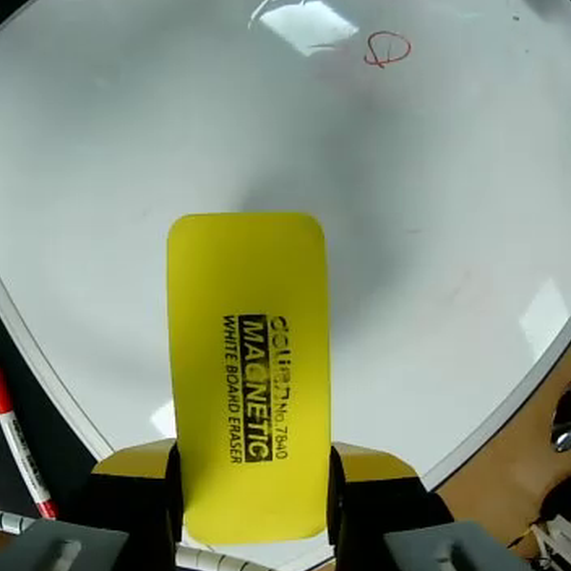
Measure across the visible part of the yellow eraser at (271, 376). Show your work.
Physical size: about 4.3 cm
Edge pixels: (173, 380), (329, 375)
Size in pixels = sqrt((329 - 173)^2 + (380 - 375)^2) = 156 px
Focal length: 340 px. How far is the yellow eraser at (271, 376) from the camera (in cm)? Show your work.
Distance = focal length * physical size / size in pixels = 340 * 4.3 / 156 = 9.4 cm
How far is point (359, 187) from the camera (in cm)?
19.8
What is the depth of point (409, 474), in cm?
7.5
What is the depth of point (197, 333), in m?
0.091
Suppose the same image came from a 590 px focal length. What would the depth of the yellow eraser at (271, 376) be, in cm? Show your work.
Distance = focal length * physical size / size in pixels = 590 * 4.3 / 156 = 16.3 cm
